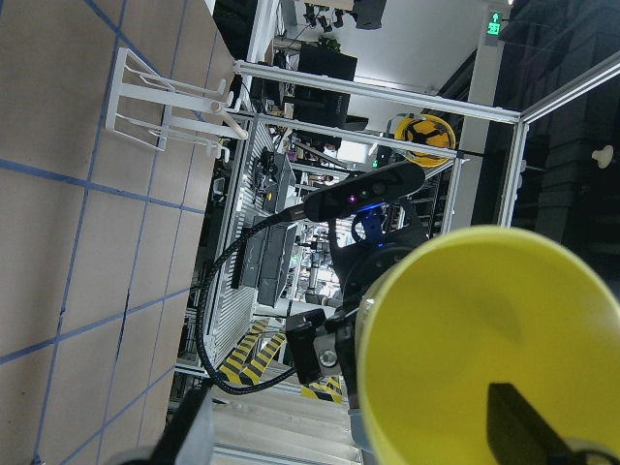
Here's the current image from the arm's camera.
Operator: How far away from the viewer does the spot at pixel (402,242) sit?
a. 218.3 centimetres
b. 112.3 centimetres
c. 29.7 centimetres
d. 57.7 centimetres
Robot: c
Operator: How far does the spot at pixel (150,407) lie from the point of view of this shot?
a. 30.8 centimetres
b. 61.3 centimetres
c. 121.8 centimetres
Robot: c
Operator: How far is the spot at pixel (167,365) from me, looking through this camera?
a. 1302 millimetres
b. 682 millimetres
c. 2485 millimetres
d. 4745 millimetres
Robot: a
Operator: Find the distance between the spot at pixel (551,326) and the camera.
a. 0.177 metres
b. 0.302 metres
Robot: a
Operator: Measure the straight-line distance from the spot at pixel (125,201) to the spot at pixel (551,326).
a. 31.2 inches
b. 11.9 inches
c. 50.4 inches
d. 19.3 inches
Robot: a
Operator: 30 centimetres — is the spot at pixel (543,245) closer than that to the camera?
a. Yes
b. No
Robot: a
